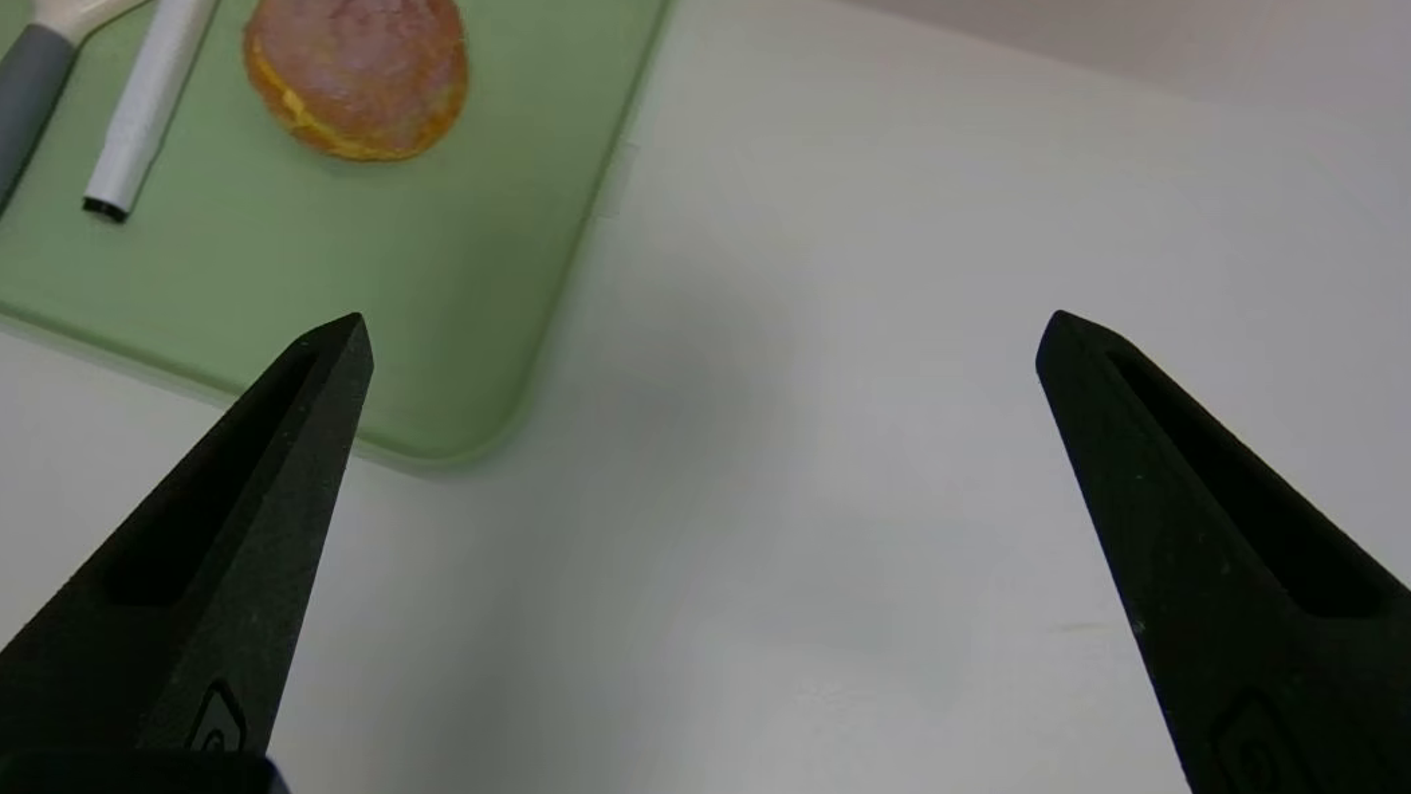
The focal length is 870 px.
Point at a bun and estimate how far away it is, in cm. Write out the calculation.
Pixel: (360, 48)
Endpoints: (264, 101), (457, 5)
Apparent size = √((457 - 264)² + (101 - 5)²) = 216 px
True size ≈ 7.4 cm
Distance from the camera = focal length · true size / apparent size = 870 · 7.4 / 216 = 29.8 cm
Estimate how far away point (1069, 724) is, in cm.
28.2
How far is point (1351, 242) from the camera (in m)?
0.318
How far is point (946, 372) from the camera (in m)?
0.309
